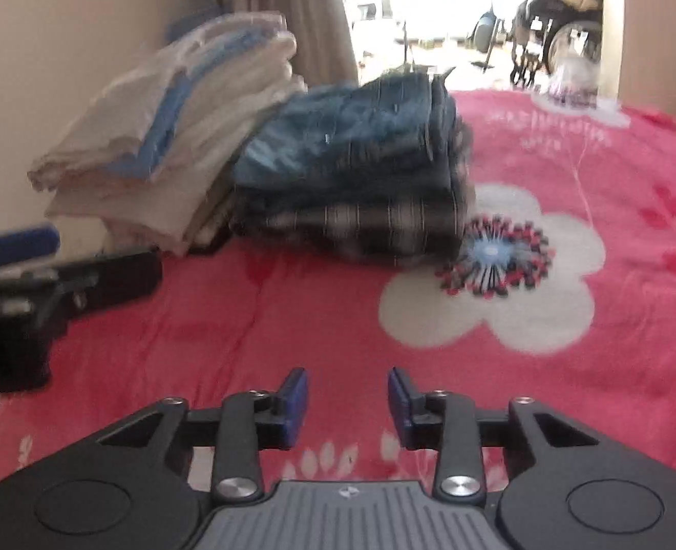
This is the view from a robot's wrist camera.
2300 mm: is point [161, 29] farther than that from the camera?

no

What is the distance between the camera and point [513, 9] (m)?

Roughly 1.601 m.

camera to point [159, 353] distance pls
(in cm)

About 34.8 cm.

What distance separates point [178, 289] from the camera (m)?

Roughly 0.411 m from the viewpoint.

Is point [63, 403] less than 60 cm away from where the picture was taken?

yes

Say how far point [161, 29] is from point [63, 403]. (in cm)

It's about 160.9 cm.

